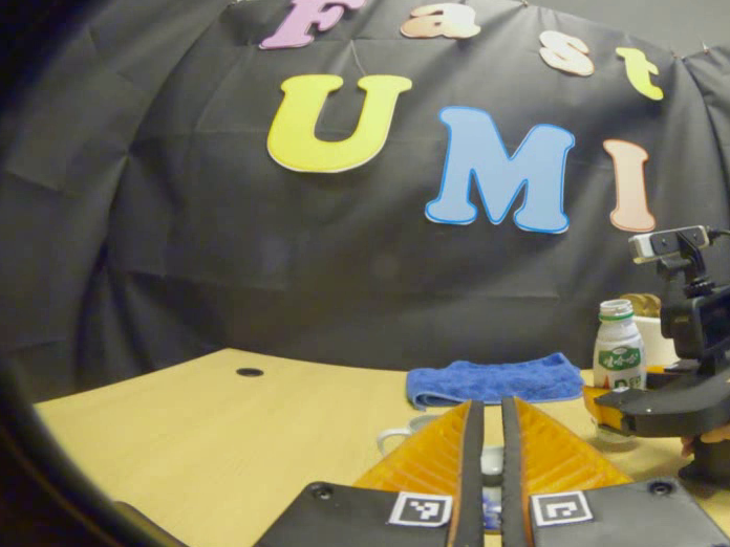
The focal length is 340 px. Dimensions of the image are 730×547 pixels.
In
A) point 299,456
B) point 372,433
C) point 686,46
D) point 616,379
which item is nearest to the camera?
point 616,379

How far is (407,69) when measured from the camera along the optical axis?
0.733 m

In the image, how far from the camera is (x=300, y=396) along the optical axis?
56.1 centimetres

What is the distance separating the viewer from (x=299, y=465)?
0.332 m

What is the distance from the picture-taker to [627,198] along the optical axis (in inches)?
26.07

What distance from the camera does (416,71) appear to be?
0.729 meters

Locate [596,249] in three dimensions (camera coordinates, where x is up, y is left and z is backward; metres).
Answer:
(0.062, -0.548, -0.676)

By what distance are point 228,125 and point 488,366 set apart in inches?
36.26

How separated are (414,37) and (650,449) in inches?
45.90

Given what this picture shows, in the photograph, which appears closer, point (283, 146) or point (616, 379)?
point (616, 379)

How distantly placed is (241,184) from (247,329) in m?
0.375

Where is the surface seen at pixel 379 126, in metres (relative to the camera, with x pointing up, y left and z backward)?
(0.382, -0.009, -0.727)

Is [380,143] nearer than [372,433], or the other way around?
[372,433]

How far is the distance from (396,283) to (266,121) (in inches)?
22.05

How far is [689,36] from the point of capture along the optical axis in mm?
563

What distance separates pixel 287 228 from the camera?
748 mm

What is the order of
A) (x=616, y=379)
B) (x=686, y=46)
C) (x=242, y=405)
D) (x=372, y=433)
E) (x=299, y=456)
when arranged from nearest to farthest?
(x=616, y=379), (x=299, y=456), (x=372, y=433), (x=242, y=405), (x=686, y=46)

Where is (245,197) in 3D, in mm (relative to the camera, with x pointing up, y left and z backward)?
(190, 298, -757)

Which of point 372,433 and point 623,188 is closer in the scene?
point 372,433

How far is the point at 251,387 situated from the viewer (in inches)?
22.84

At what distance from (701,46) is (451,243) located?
153.8cm

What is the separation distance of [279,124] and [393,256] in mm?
469

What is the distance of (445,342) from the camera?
2.367 feet
